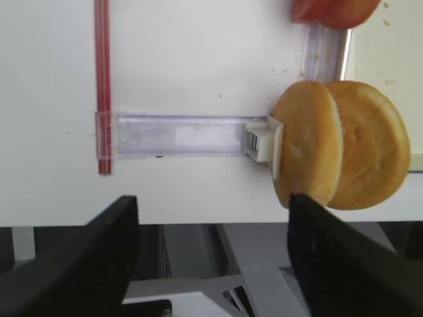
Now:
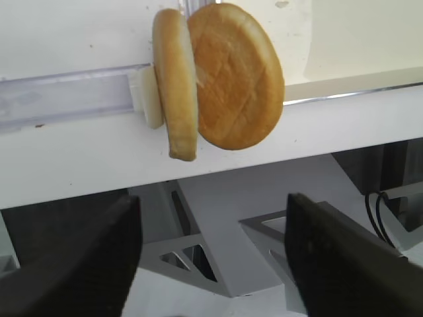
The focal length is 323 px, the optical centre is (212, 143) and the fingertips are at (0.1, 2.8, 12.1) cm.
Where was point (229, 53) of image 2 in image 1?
[357, 125]
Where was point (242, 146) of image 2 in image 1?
[351, 208]
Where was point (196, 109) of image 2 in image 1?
[338, 176]
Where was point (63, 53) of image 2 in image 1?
[196, 98]
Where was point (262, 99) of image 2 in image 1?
[387, 172]
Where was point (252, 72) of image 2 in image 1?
[380, 146]
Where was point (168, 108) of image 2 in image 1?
[315, 170]
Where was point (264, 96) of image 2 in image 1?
[390, 169]
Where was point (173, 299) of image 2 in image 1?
out of view
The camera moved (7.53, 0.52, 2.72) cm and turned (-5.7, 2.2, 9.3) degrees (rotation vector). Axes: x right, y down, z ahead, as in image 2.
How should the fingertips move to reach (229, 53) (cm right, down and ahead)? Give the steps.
In image 1: (357, 125)
Lens distortion: small
Without the rotation = (357, 125) rotated by (5.7, -2.2, -9.3) degrees = (337, 71)
Disparity in x = 337 - 229 = 108 px
Pixels from centre = 337 - 212 = 125 px
Depth = (focal length × move right - pixels from centre × move ahead) / disparity = (323 × 7.53 - 125 × 2.72) / 108 = (2432.19 - 340) / 108 = 2092.19 / 108 = 19.4 cm
Right of the camera = (x - centre x) × depth / focal length = (229 - 212) × 19.4 / 323 = 1.0 cm
Down from the camera = (y - centre y) × depth / focal length = (53 - 143) × 19.4 / 323 = -5.4 cm
From the fingertips = (right, down, depth) - fingertips = (1.0, -5.4, 19.4) - (0.1, 2.8, 12.1) = (0.9, -8.2, 7.3) cm
Between the fingers? no
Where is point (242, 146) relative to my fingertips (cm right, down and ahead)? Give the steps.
In image 1: (351, 208)
Lens distortion: small
Without the rotation = (351, 208) rotated by (5.7, -2.2, -9.3) degrees = (341, 153)
Disparity in x = 341 - 242 = 99 px
Pixels from centre = 341 - 212 = 129 px
Depth = (focal length × move right - pixels from centre × move ahead) / disparity = (323 × 7.53 - 129 × 2.72) / 99 = (2432.19 - 350.88) / 99 = 2081.31 / 99 = 21.0 cm
Right of the camera = (x - centre x) × depth / focal length = (242 - 212) × 21.0 / 323 = 2.0 cm
Down from the camera = (y - centre y) × depth / focal length = (146 - 143) × 21.0 / 323 = 0.2 cm
From the fingertips = (right, down, depth) - fingertips = (2.0, 0.2, 21.0) - (0.1, 2.8, 12.1) = (1.9, -2.6, 8.9) cm
Between the fingers? no
